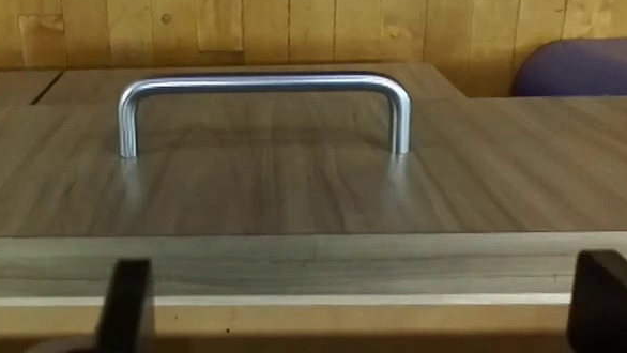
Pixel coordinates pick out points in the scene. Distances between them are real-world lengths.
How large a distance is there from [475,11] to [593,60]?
0.552ft

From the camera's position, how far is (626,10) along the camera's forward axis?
101.7 cm

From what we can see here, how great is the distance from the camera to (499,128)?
0.333m

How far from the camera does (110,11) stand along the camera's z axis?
0.950 meters

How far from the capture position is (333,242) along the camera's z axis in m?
0.236

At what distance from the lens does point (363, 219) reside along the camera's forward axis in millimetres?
245

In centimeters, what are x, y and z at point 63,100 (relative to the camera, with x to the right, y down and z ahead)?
(-25.8, -7.9, 78.9)

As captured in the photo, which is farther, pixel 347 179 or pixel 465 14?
pixel 465 14

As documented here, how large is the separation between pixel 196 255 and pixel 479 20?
827 millimetres

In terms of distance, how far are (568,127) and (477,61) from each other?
0.696 meters

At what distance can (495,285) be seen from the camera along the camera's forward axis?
24.5cm

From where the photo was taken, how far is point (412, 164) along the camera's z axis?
0.295 m

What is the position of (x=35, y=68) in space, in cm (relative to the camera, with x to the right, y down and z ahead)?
(-35.1, -13.7, 96.2)

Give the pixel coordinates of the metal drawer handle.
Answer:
[262,82]

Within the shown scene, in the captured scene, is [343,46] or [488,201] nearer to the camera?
[488,201]

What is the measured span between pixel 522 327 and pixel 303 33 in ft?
2.195

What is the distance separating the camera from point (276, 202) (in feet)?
0.846

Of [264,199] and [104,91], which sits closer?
[264,199]
